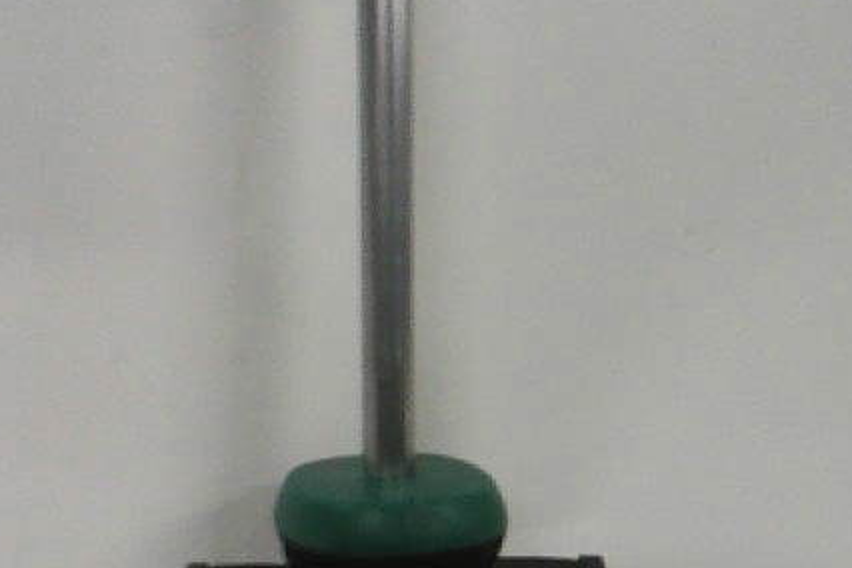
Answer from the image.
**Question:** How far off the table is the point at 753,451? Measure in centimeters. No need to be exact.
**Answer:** 0 cm

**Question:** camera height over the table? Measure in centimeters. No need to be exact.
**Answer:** 13 cm

